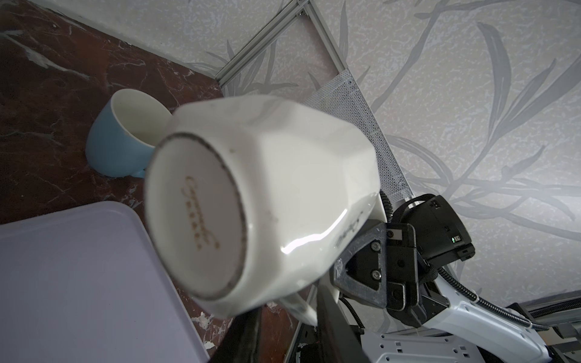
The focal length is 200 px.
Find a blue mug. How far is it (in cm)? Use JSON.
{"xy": [126, 134], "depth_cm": 23.4}
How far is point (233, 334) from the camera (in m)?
0.065
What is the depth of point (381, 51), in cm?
58.8
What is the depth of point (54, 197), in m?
0.237
